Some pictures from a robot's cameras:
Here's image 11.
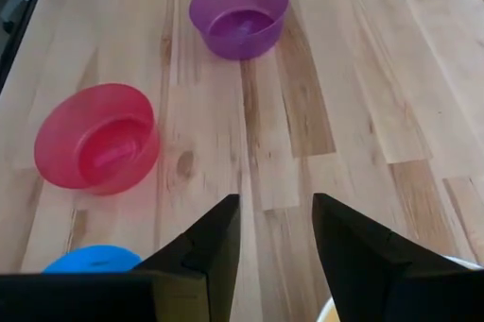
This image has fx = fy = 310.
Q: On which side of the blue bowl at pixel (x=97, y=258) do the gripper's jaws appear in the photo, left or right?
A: right
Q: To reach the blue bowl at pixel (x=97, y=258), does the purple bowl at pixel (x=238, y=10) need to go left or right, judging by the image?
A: left
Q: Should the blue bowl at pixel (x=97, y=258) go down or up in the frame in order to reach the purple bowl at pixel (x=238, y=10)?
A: up
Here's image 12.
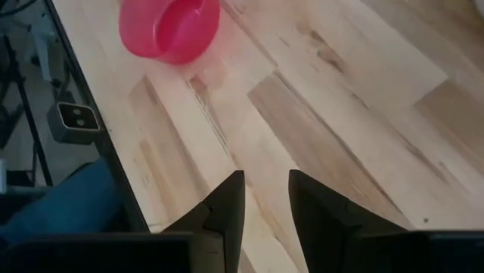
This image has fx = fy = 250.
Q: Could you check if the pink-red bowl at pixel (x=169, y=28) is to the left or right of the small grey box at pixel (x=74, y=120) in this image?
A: right
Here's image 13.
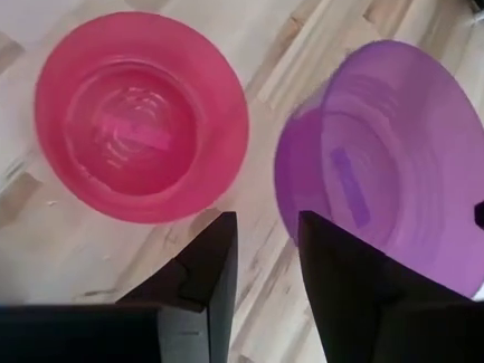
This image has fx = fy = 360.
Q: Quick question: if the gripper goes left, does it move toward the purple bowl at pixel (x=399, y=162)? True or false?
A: false
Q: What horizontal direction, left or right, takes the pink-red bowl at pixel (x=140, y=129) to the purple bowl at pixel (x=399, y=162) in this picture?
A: right
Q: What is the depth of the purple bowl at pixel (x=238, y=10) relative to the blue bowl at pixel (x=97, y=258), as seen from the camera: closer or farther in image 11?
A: farther
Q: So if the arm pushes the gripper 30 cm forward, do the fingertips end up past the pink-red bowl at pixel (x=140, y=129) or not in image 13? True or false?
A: true
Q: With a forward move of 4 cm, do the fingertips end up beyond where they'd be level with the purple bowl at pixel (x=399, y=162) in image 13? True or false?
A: false
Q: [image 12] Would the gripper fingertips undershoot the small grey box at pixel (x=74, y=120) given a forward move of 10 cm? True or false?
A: true
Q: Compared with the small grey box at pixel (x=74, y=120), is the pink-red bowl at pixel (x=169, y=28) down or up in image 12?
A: up
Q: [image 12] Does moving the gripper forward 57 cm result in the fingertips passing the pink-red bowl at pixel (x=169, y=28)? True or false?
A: true
